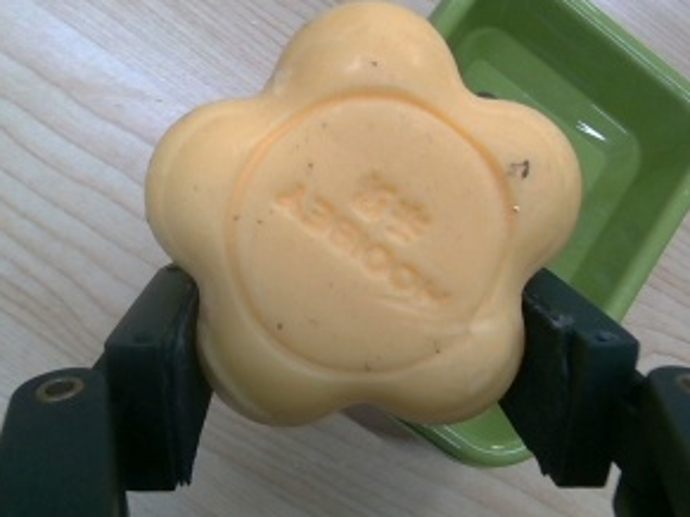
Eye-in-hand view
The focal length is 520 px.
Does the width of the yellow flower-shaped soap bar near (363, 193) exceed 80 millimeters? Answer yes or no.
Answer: No
